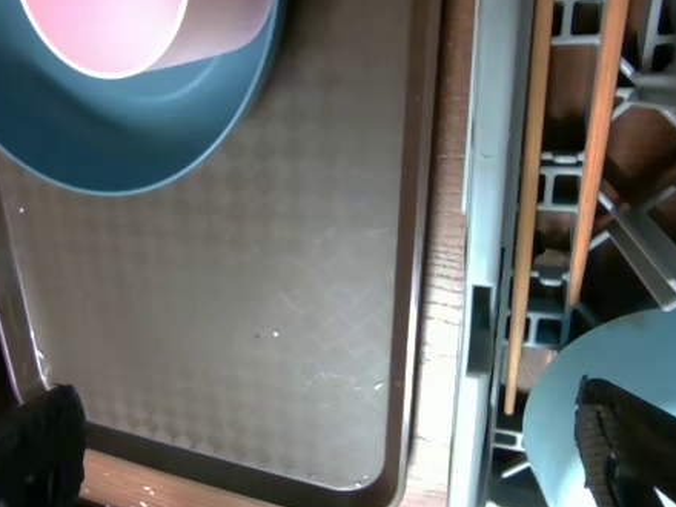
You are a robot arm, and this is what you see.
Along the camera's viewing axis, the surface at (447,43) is 218 millimeters out.
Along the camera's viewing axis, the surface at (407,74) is 229 millimeters out.
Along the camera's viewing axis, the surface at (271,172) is 265 millimeters out.
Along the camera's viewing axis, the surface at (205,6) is 166 millimeters out.
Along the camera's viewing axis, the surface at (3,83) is 260 millimeters out.
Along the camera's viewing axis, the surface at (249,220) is 278 millimeters out.
